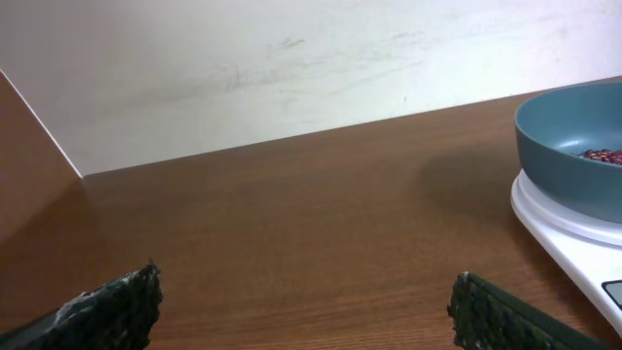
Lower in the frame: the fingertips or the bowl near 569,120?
the fingertips
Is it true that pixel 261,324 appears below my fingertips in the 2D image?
yes
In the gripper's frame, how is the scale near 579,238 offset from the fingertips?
right 22.5 cm; down 9.0 cm; forward 14.1 cm
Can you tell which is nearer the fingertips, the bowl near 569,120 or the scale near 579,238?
the scale
